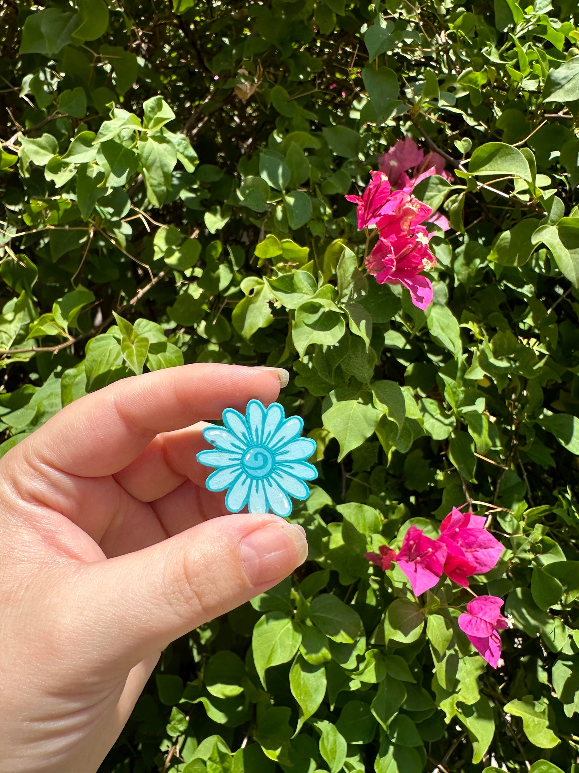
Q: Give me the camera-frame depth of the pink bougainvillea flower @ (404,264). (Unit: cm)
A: 46.8 centimetres
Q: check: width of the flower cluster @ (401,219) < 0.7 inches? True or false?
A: false
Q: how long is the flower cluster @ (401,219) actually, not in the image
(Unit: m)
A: 0.088 metres
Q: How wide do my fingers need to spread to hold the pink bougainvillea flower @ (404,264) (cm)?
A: 4.4 centimetres
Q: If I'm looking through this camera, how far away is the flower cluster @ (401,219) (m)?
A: 0.471 metres
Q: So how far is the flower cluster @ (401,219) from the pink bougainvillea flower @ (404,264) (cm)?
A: 2.4 centimetres
